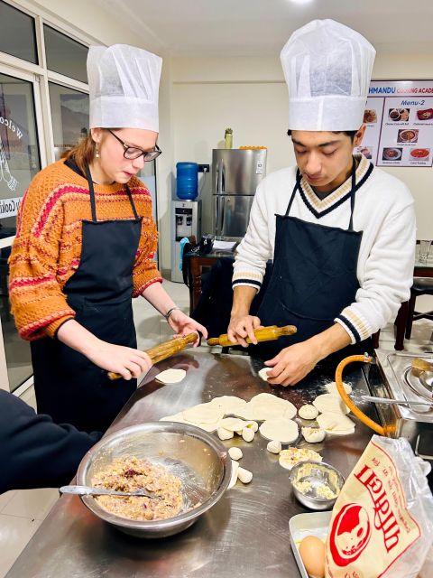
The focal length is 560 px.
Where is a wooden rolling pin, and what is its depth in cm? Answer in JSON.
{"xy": [164, 350], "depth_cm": 156.0}
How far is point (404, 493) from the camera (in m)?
0.866
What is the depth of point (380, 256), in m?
1.549
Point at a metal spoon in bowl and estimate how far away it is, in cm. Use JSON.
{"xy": [104, 491], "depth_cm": 105.6}
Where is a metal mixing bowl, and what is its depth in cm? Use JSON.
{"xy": [170, 454], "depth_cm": 124.1}
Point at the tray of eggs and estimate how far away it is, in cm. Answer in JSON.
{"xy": [309, 542], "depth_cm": 99.4}
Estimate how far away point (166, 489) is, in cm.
112.1
